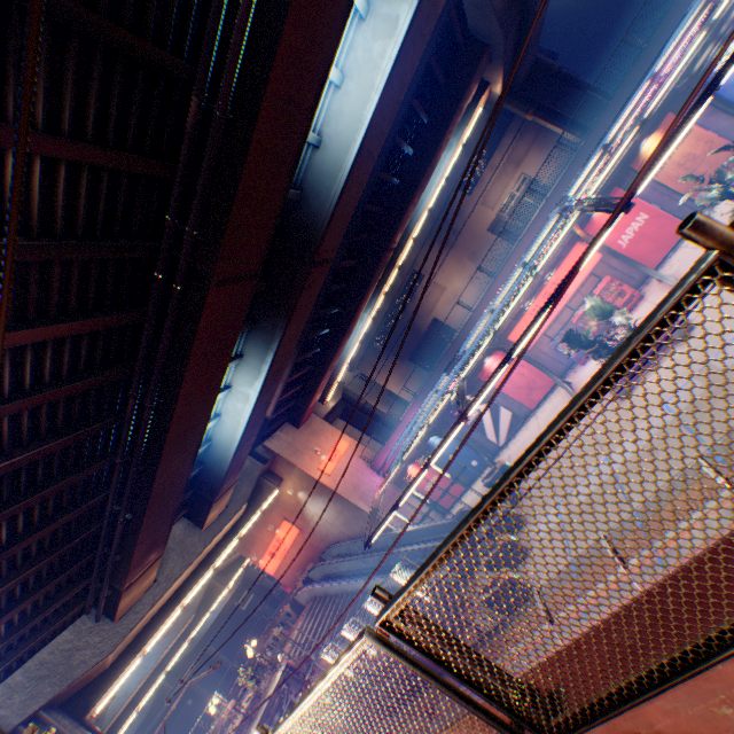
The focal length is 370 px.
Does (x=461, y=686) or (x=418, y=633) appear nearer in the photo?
(x=418, y=633)

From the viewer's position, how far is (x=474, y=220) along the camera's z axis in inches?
1602

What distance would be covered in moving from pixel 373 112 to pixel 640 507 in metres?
15.3

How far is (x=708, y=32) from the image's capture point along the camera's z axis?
962 cm

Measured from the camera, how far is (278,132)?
7.84m

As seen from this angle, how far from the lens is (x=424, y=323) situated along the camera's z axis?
46469 mm

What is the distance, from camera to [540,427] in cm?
2256

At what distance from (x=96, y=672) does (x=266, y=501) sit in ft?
40.2

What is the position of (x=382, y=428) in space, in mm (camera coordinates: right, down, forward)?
(1666, 6604, 39500)

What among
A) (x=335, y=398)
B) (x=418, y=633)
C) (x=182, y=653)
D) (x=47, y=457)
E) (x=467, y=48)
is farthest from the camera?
(x=182, y=653)

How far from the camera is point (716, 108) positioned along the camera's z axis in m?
16.8

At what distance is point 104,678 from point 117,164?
19.8m

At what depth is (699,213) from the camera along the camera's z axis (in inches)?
49.9

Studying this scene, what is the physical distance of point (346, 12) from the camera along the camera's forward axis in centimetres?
770

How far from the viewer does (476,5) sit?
15.8 m

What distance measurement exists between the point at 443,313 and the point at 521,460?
147 ft

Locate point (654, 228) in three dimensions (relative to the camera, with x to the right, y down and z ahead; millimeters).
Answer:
(15289, -7355, 19531)

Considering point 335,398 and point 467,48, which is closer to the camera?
point 467,48

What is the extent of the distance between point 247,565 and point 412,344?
4189cm

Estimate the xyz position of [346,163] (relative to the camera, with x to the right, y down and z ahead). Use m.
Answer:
(-0.66, -6.65, 11.98)

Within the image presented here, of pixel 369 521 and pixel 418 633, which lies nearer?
pixel 418 633

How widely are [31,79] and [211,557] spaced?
24.2m

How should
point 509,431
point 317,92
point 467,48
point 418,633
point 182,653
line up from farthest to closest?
point 182,653, point 509,431, point 467,48, point 317,92, point 418,633
